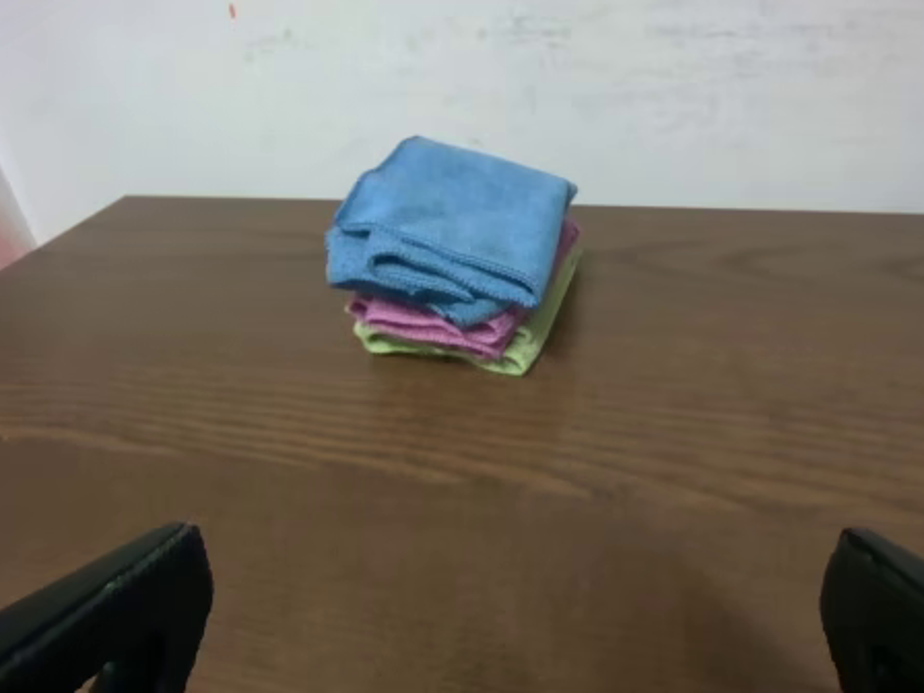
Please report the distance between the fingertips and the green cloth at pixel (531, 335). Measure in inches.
12.3
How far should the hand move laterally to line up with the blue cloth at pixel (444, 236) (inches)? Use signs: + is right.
-1.4
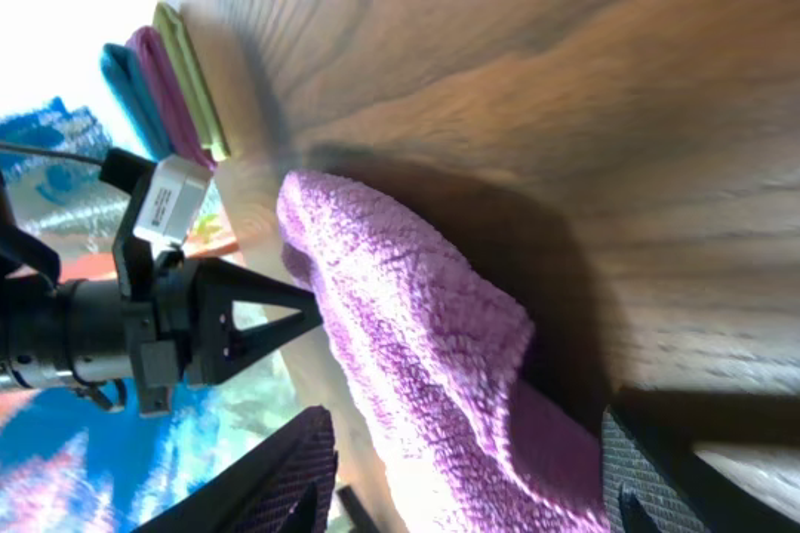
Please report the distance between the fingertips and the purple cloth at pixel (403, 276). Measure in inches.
1.7
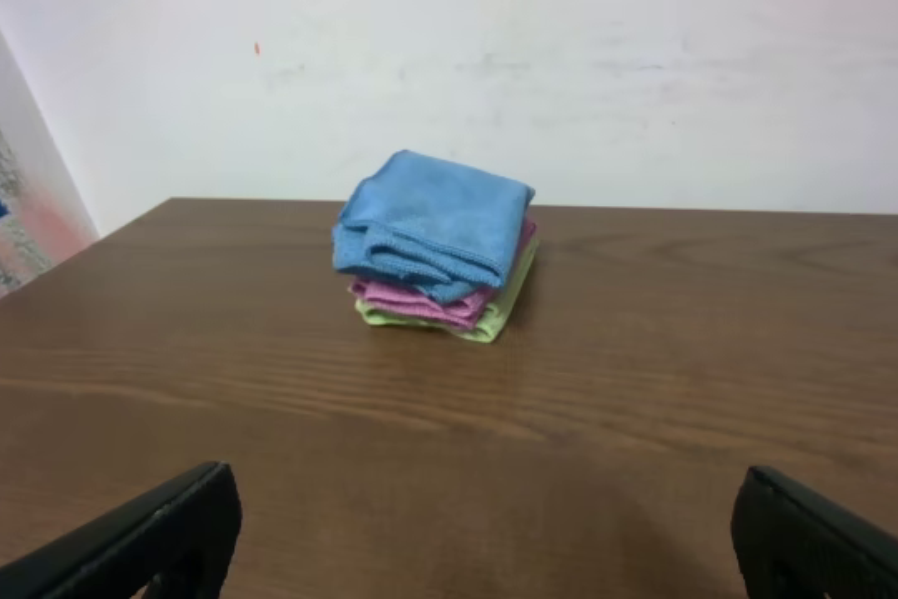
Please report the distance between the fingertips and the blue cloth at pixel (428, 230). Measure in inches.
11.6
